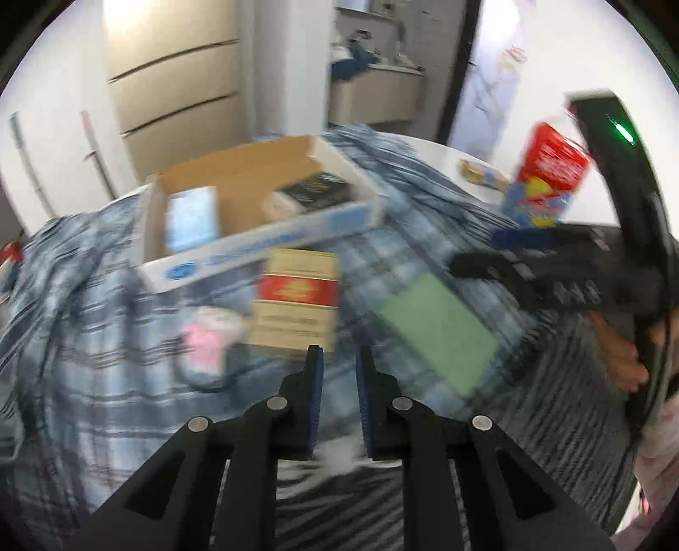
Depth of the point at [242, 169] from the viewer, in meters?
Around 0.326 m.
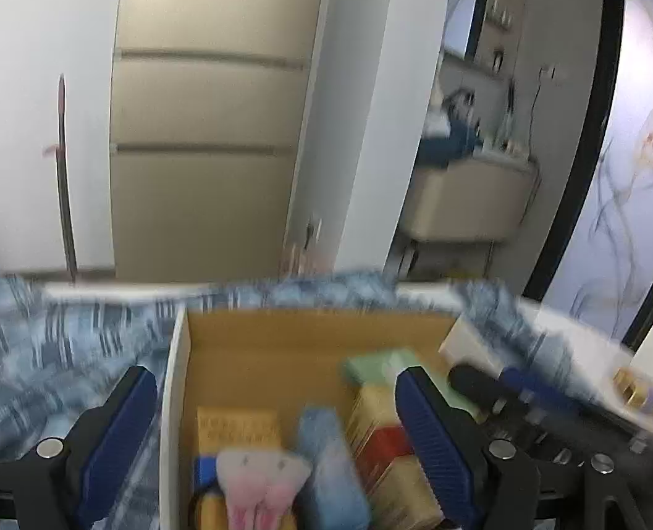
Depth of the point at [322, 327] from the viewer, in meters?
Around 0.299 m.
